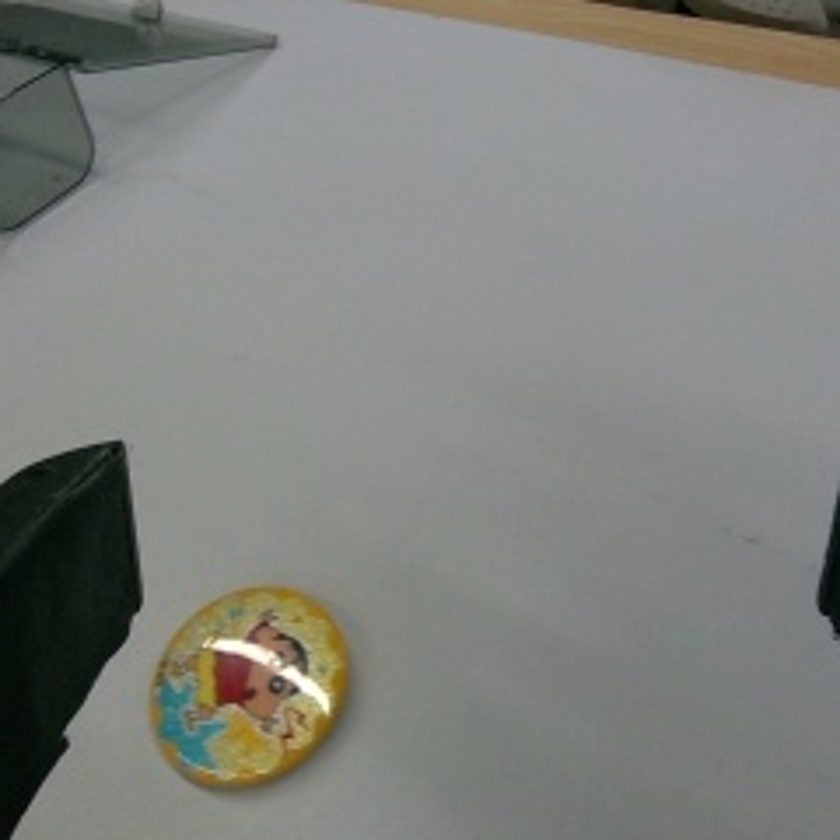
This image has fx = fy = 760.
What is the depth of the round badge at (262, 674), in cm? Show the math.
True size ≈ 4.4 cm
Edge pixels: (173, 764), (324, 613)
Size in the image = sqrt((324 - 173)^2 + (764 - 613)^2) = 214 px
Depth = focal length * true size / size in the image = 760 * 4.4 / 214 = 15.6 cm
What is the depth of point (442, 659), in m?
0.171
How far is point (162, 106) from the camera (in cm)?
35.1
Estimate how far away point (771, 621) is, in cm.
17.2
